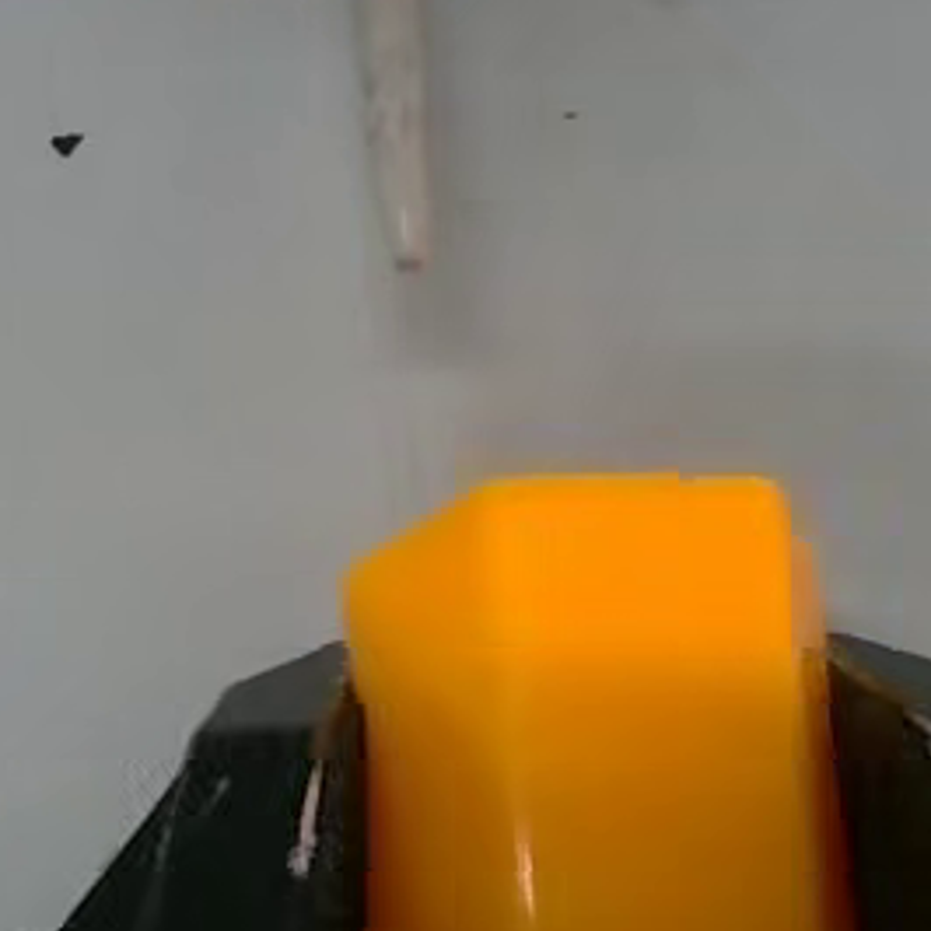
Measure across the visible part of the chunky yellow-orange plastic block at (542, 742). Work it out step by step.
Physical span ≈ 2.7 cm
Edge pixels: (369, 754), (823, 725)
Span in the image = √((823 − 369)² + (754 − 725)²) = 455 px
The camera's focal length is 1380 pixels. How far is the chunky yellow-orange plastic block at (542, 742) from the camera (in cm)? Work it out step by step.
Distance from the camera = focal length × physical span ÷ span in the image = 1380 × 2.7 ÷ 455 = 8.2 cm
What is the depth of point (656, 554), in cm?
8.0
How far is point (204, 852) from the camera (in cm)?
7.1
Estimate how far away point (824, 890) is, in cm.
7.8
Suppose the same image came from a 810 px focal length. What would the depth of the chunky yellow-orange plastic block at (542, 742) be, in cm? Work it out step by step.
Distance from the camera = focal length × physical span ÷ span in the image = 810 × 2.7 ÷ 455 = 4.8 cm
